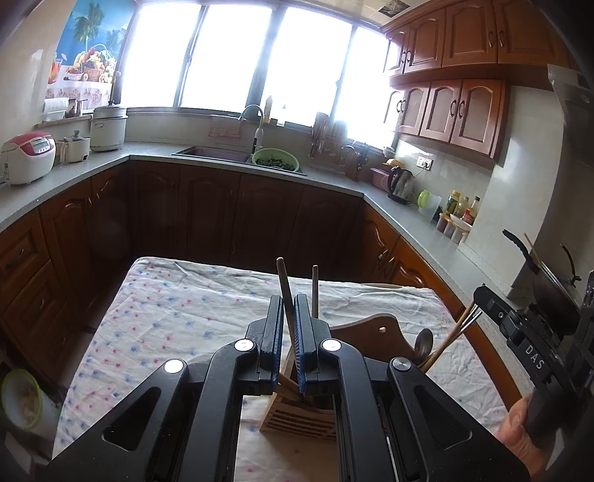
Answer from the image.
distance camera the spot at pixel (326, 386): 0.2ft
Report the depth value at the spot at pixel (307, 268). 5.0ft
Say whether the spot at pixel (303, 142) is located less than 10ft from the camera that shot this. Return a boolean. True
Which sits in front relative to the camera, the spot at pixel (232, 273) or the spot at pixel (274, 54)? The spot at pixel (232, 273)
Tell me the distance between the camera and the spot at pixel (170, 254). 4.6ft
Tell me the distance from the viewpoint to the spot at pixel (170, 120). 4.8ft
